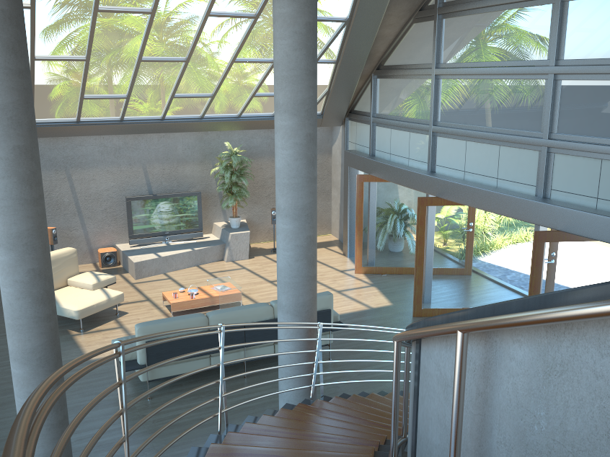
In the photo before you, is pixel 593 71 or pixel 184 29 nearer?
pixel 593 71

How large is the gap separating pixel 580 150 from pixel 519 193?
3.57ft

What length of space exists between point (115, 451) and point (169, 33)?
8.25 metres

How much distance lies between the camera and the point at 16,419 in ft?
2.51

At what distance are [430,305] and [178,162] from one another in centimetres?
648

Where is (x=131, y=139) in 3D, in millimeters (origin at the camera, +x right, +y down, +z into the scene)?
(-3571, -1832, 13290)

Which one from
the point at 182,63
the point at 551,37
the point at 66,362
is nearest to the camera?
the point at 551,37

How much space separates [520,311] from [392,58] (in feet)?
33.8

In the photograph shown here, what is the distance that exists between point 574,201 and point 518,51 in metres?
2.14

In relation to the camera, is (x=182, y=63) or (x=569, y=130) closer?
(x=569, y=130)

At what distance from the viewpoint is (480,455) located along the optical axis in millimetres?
2230

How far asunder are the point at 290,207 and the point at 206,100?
6.80m

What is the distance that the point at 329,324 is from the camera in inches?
241

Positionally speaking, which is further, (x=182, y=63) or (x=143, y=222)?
(x=143, y=222)

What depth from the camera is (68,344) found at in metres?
9.32

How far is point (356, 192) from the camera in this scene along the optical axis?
40.3 feet

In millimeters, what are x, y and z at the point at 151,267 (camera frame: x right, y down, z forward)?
(-2990, 769, 12516)

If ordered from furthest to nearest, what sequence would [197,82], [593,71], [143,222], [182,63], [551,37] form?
[143,222] → [197,82] → [182,63] → [551,37] → [593,71]

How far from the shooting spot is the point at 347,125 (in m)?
14.2

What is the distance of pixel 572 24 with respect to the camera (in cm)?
755

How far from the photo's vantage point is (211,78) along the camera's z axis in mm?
11144

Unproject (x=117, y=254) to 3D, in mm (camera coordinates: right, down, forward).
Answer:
(-3933, 555, 13498)

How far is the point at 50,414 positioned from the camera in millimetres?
5124
